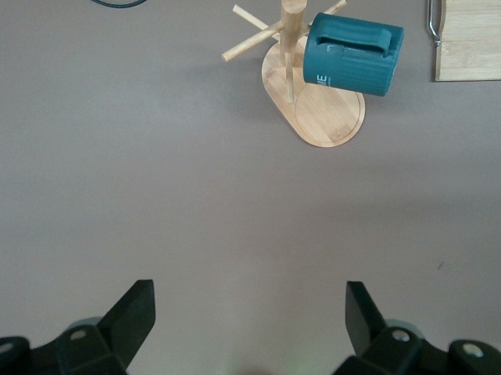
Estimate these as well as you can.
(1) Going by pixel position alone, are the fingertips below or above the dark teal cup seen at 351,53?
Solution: Below
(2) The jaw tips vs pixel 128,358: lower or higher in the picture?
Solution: Higher
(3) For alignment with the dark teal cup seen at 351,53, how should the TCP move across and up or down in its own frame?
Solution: 0.095 m right, then 0.176 m up
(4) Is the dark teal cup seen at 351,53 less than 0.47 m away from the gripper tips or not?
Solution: Yep
